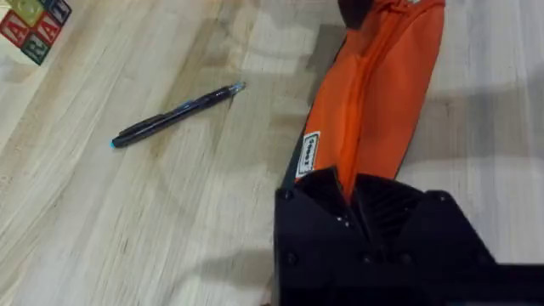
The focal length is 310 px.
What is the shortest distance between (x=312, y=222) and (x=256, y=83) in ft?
0.75

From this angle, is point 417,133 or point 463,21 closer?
point 417,133

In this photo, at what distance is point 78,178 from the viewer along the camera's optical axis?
30.3 cm

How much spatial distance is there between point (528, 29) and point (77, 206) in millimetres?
488

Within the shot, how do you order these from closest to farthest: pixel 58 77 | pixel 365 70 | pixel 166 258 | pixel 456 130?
1. pixel 365 70
2. pixel 166 258
3. pixel 456 130
4. pixel 58 77

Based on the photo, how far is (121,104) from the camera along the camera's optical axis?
33.3 cm

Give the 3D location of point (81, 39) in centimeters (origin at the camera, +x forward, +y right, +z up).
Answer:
(37.9, -23.1, 14.4)

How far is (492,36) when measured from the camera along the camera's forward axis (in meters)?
0.33

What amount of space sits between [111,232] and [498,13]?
0.46 meters

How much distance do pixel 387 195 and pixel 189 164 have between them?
198mm

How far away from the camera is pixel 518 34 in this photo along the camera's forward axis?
1.063 feet

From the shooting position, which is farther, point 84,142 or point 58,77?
point 58,77

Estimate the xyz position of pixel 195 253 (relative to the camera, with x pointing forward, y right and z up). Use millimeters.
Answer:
(263, -63, -83)

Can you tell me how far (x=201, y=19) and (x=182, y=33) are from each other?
3.0cm

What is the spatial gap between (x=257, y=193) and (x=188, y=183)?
2.60 inches

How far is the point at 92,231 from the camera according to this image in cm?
27.9

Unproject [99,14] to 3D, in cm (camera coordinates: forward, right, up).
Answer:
(39.5, -21.8, 18.2)

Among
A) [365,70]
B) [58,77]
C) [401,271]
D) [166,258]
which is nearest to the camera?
[401,271]

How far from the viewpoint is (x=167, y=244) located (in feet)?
0.88

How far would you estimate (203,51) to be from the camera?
354 millimetres

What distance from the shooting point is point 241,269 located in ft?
0.83

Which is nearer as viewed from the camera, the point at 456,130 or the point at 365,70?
the point at 365,70

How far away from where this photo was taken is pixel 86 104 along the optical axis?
0.34 metres
